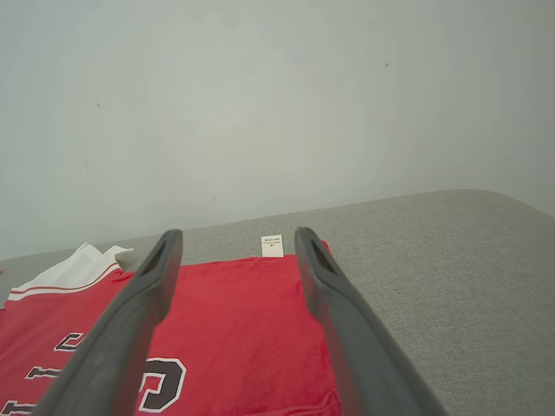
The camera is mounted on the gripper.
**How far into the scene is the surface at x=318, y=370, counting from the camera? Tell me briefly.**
Roughly 8in.

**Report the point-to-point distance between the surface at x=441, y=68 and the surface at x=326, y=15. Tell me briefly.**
It's about 9in.

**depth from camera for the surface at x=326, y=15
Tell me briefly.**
The surface at x=326, y=15 sits about 21in away.

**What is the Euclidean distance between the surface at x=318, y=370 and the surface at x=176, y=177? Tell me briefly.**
About 20in apart.

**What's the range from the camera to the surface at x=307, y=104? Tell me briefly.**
The camera is 22in from the surface at x=307, y=104.

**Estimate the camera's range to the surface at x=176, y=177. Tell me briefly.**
About 24in.

